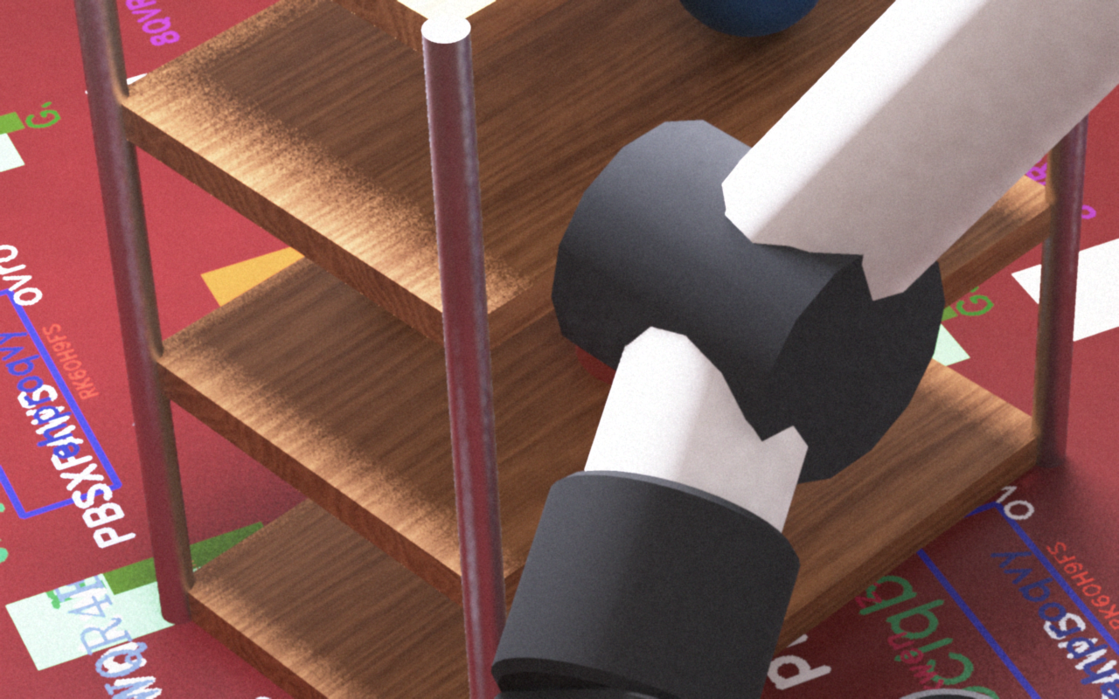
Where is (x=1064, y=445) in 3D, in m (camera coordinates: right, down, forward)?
(0.225, 0.043, 1.694)

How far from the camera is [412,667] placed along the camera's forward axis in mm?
1592

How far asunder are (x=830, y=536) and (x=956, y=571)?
2.26 inches

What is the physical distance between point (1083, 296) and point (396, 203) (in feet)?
1.604

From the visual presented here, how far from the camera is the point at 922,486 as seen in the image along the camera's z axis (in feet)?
5.470

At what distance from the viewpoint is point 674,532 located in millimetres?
1038

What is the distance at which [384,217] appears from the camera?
55.31 inches

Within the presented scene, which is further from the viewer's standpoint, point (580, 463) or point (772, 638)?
point (580, 463)

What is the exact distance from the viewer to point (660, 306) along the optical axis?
107.2 cm

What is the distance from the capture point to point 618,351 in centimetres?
109.4

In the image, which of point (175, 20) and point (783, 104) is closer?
point (783, 104)

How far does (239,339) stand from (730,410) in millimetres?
530

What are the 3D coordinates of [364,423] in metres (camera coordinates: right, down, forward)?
(-0.078, 0.029, 1.515)

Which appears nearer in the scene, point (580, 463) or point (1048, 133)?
point (1048, 133)

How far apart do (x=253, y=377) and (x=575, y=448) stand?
0.139 metres

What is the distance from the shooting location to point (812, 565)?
1.631m

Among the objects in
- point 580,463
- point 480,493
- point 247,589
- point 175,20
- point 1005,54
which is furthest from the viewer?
point 175,20

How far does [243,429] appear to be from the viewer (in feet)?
4.988

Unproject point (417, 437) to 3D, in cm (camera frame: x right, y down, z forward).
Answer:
(-5.6, 3.5, 150.7)

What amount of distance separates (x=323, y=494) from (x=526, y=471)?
8.1cm

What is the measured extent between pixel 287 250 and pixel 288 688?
0.303 m

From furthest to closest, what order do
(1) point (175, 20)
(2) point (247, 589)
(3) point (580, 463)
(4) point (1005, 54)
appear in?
1. (1) point (175, 20)
2. (2) point (247, 589)
3. (3) point (580, 463)
4. (4) point (1005, 54)

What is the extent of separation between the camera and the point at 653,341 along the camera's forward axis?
1.074 m
